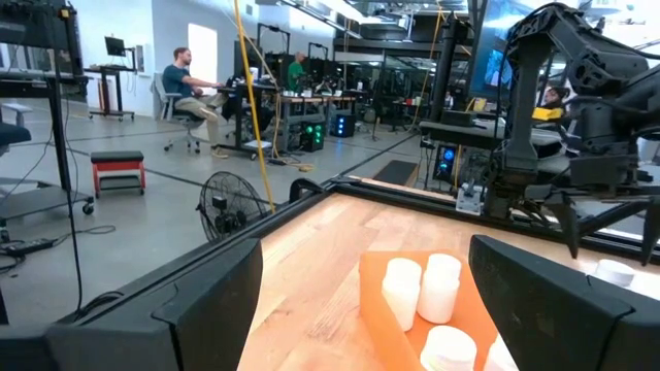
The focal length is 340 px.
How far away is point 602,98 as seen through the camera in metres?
0.422

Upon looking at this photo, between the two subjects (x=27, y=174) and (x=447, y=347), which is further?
(x=27, y=174)

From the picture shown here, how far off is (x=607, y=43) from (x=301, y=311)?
0.548 meters

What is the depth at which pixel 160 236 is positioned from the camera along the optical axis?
226.6cm

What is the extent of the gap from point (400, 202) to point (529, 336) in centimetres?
68.9

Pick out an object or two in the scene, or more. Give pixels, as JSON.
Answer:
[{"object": "person", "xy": [188, 81]}]

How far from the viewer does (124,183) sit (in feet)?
9.897

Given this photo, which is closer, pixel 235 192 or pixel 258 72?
pixel 235 192

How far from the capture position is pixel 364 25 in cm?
526.0

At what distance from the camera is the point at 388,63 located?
211.13 inches

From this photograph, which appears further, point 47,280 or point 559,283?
point 47,280

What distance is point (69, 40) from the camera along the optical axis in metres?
1.981

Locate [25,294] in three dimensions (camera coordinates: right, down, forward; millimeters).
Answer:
(-1493, 510, 1605)

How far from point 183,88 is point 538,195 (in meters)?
4.953

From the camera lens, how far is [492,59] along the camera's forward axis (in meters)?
1.143

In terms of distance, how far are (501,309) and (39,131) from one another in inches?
192.81

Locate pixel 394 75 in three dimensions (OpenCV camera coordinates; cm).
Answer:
(100.1, -184.5, 541.7)

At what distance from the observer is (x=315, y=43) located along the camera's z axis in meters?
5.263
